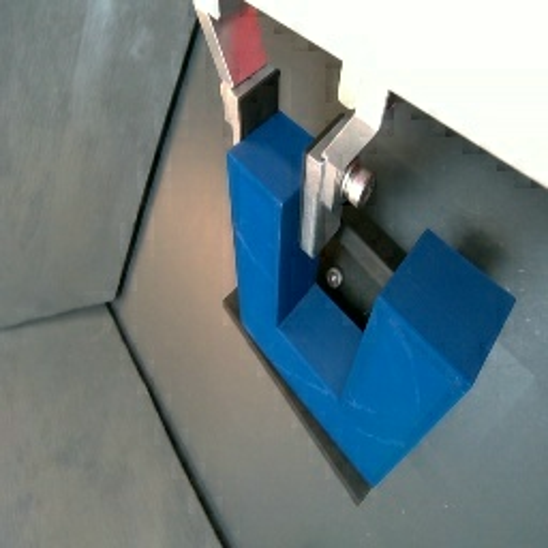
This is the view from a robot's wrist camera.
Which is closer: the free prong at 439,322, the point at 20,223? The free prong at 439,322.
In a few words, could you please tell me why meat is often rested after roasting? So it keeps more of its juices.
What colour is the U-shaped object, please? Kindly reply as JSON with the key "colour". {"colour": "blue"}
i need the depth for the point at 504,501 Approx. 16.3 cm.
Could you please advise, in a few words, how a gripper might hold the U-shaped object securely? Grip one upright arm across its flat sides.
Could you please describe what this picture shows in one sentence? A gripper with metal fingers is closed around one arm of a blue U-shaped block above a grey surface with dark seams.
